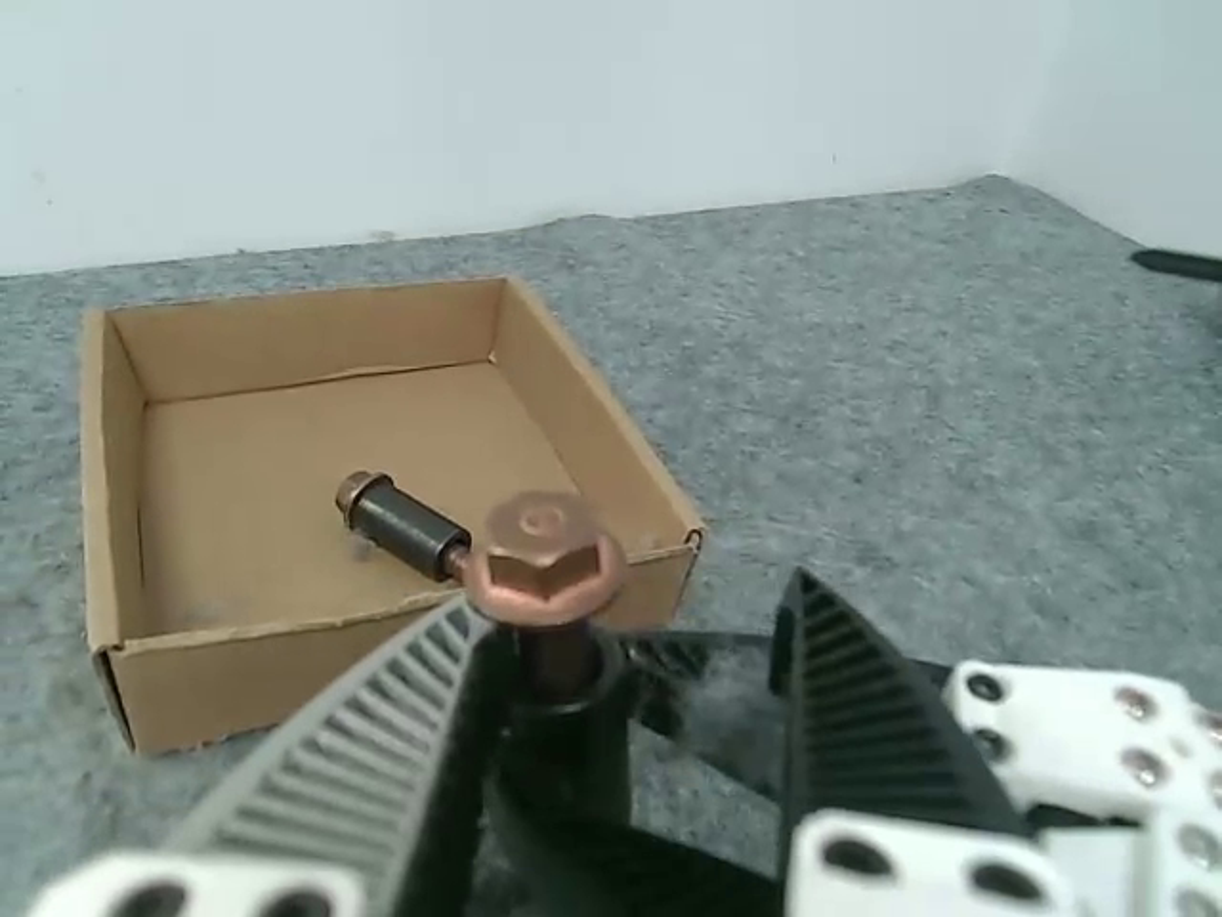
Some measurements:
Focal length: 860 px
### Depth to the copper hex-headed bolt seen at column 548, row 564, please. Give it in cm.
11.1 centimetres from the camera.

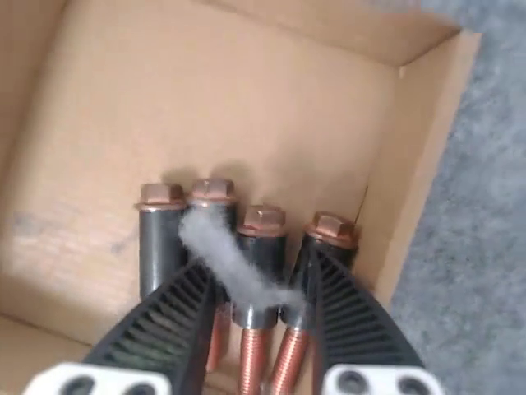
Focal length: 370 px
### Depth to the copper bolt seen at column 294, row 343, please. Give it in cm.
14.2 centimetres from the camera.

